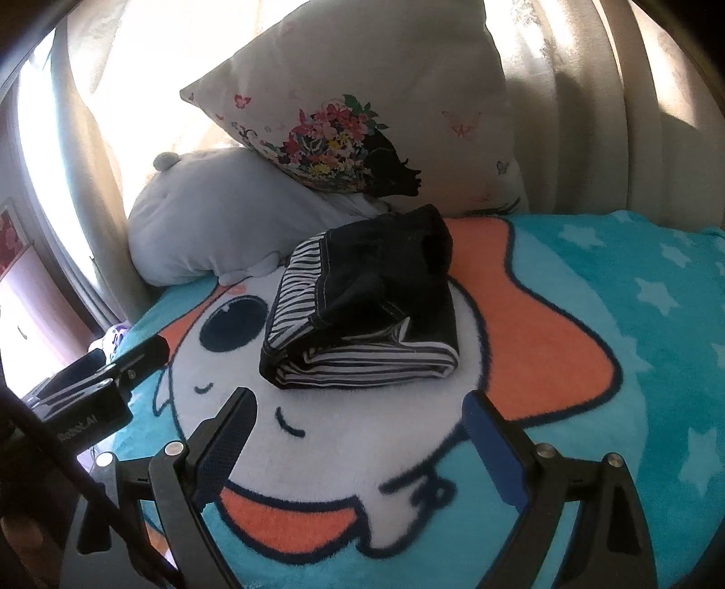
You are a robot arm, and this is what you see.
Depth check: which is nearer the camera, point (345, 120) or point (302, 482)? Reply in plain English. It's point (302, 482).
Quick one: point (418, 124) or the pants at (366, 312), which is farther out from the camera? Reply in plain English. My answer is point (418, 124).
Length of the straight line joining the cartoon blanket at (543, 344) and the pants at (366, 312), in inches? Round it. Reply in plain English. Looks like 5 in.
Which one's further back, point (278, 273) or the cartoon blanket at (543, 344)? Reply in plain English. Point (278, 273) sits farther back.
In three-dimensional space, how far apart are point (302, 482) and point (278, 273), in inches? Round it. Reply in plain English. About 11 in, straight-line.
